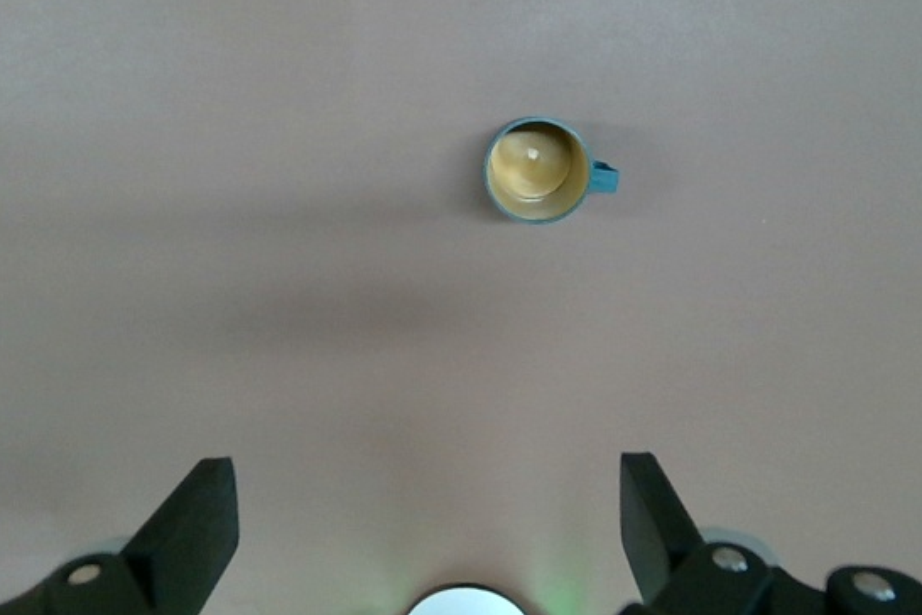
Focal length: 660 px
Prompt: Please check if the cup's width goes beyond 20cm.
A: No B: Yes
Response: A

Prompt: What depth does the camera see the small handle at?
A: 163.9cm B: 55.5cm C: 114.2cm D: 79.6cm
Response: B

